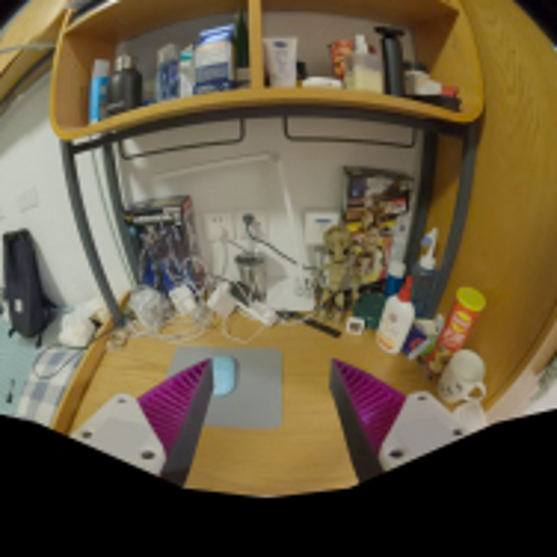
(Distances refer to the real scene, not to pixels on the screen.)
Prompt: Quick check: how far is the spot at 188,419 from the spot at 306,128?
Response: around 64.7 cm

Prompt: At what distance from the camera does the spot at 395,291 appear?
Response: around 69.2 cm

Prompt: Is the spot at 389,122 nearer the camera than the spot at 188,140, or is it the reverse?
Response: the spot at 389,122

